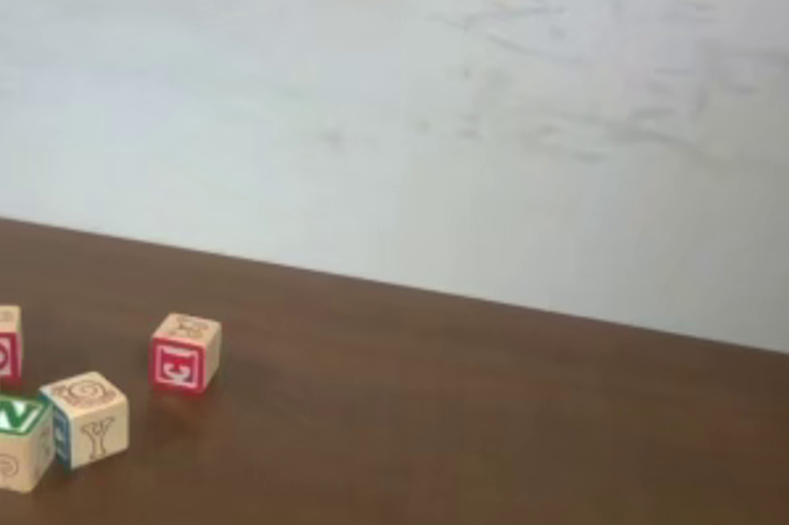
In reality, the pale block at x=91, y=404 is 3.4cm wide.
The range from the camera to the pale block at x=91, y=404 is 39.3cm.
